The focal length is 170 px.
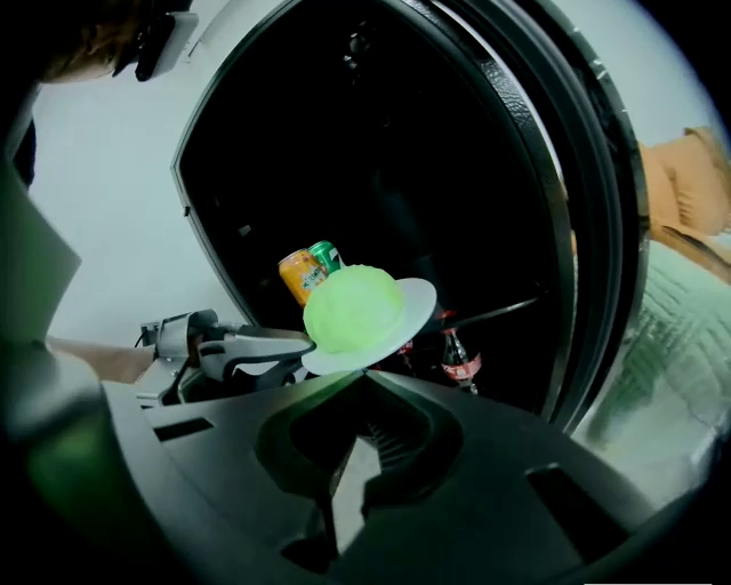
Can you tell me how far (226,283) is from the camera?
0.715 ft

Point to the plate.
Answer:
[417,305]

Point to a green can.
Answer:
(327, 254)
